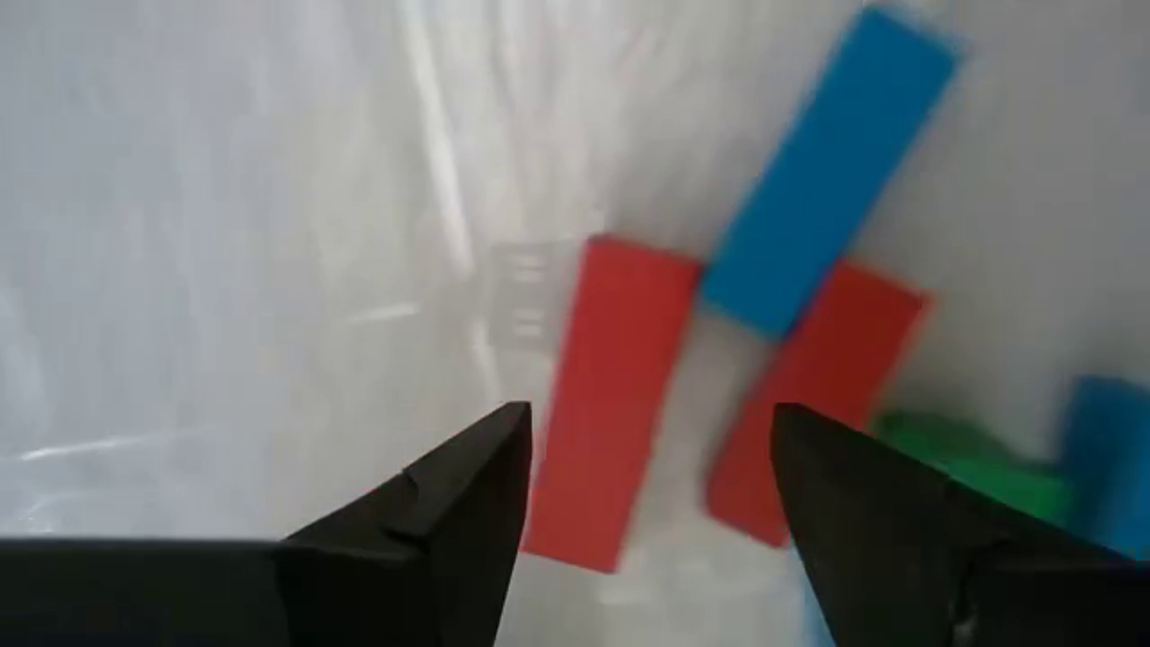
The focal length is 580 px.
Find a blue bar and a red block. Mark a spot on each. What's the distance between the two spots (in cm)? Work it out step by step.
Blue bar: pixel (888, 72), depth ≈ 12.4 cm
Red block: pixel (636, 281), depth ≈ 13.9 cm
Offset in the image plane ≈ 6.9 cm
Depth offset = 13.9 - 12.4 = 1.5 cm
Distance = √(offset in the image plane² + depth offset²) = √(6.9² + 1.5²) = 7.1 cm
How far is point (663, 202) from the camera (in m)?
0.153
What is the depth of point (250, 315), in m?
0.172
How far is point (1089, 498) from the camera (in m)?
0.140
